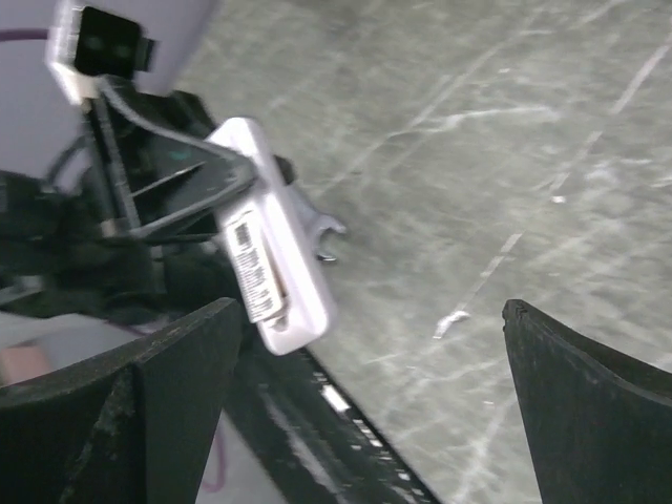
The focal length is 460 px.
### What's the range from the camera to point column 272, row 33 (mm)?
557

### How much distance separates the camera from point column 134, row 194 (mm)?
268

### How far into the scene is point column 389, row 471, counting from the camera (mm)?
400

